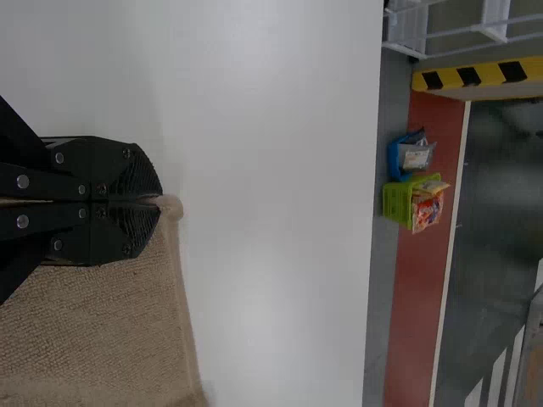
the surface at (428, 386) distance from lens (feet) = 9
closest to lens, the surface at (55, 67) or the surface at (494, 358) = surface at (55, 67)
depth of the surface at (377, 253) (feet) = 7
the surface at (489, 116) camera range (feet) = 9
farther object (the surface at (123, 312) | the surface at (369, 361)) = surface at (369, 361)
